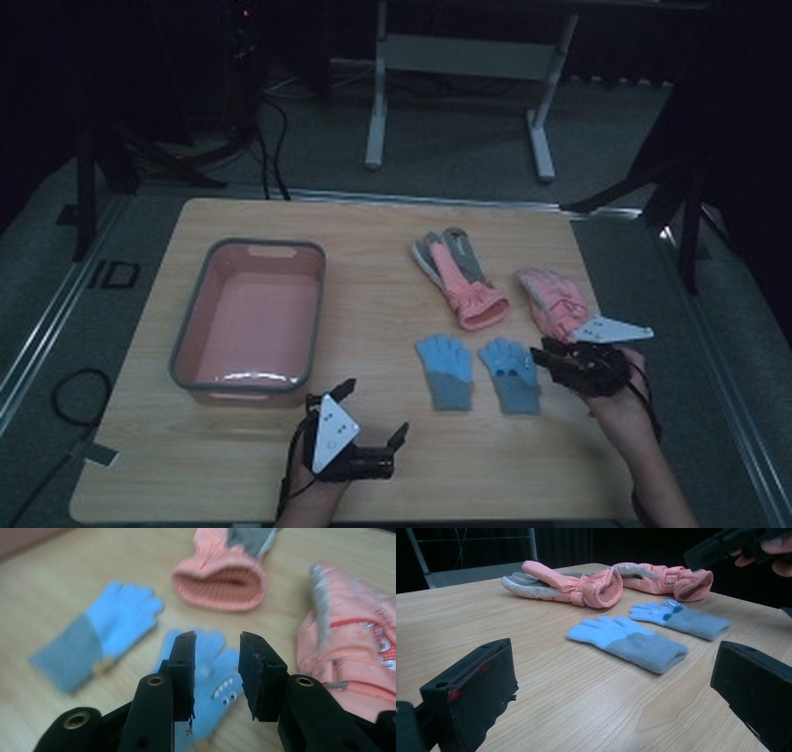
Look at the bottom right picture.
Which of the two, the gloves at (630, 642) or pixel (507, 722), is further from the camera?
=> gloves at (630, 642)
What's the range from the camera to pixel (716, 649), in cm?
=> 23.7
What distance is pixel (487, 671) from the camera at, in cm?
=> 7.3
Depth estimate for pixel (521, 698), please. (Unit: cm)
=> 16.9
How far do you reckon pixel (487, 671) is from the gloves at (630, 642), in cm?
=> 16.9
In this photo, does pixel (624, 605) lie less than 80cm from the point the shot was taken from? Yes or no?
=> yes
